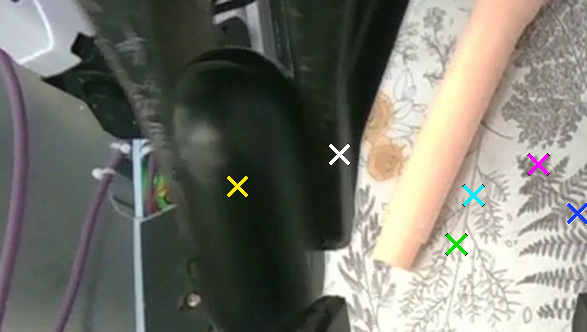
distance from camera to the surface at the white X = 163 mm.
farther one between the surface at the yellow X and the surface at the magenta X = The surface at the magenta X.
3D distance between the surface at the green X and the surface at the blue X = 77 mm.
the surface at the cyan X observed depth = 454 mm.
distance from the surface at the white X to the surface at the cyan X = 310 mm.
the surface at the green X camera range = 447 mm.
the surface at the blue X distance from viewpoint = 412 mm.
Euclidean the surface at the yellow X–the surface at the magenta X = 329 mm.
